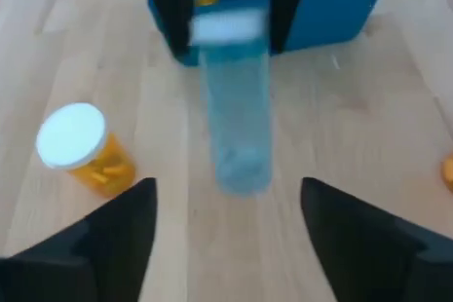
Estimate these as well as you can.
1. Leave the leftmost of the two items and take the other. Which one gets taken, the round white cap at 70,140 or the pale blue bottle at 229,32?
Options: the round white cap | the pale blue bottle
the pale blue bottle
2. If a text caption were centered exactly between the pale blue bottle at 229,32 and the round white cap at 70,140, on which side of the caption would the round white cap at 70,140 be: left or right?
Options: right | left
left
